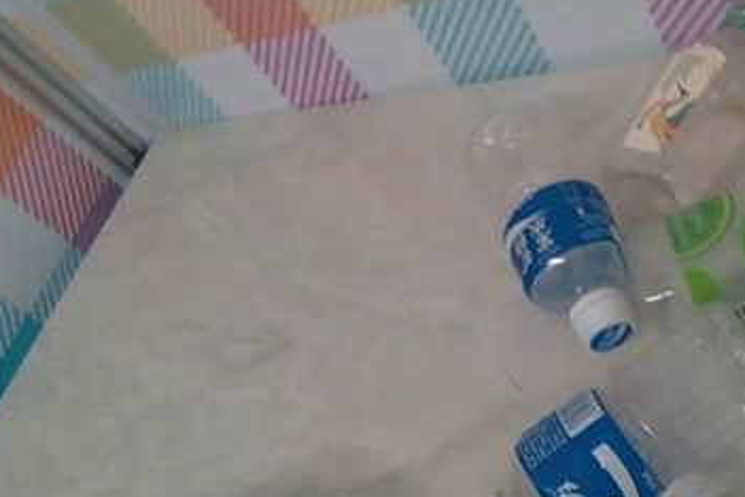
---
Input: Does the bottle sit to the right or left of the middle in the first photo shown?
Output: right
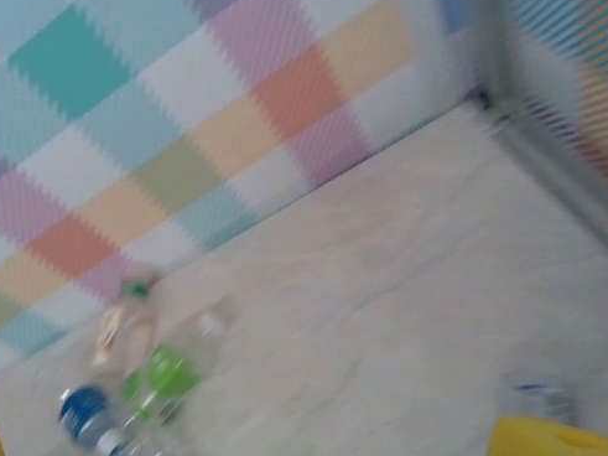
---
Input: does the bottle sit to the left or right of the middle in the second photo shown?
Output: left
